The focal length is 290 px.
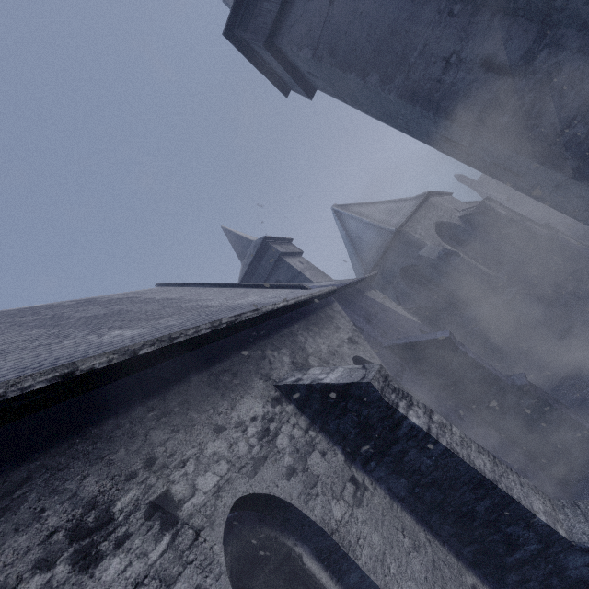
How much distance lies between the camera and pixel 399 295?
14.8m

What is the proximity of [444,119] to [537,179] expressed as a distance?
9.82 feet

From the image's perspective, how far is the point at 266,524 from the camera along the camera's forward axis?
3268 millimetres

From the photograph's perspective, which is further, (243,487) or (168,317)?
(168,317)

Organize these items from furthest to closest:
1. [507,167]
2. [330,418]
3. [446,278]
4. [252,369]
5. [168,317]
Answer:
[446,278] → [507,167] → [168,317] → [252,369] → [330,418]

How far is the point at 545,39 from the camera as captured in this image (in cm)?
668

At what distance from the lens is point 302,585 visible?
117 inches

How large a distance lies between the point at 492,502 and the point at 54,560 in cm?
426

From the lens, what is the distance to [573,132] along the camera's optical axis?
664cm

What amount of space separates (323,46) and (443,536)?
1200cm

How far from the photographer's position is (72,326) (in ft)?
18.4

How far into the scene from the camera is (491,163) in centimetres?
883

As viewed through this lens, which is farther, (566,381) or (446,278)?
(446,278)

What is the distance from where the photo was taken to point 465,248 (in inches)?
554

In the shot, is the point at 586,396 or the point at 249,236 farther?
the point at 249,236

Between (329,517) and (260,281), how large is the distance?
60.9ft

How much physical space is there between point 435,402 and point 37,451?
7098 millimetres

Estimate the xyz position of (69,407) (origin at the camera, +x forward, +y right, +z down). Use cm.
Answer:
(290, -221, 111)

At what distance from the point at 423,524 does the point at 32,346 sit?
5.94m

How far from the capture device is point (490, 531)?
11.5ft

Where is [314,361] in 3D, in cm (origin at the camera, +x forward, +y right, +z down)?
(576, 39, 130)

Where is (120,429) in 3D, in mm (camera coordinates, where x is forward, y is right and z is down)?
(2961, -1753, 1356)

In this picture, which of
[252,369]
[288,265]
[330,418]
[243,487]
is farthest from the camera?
[288,265]
